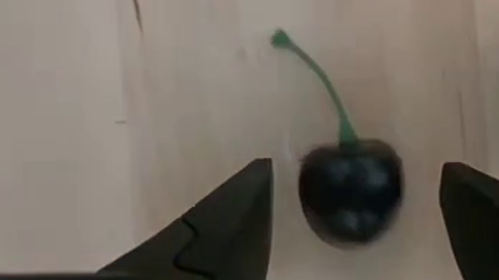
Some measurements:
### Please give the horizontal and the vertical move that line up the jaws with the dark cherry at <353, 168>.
Left: 0.000 meters, up: 0.005 meters

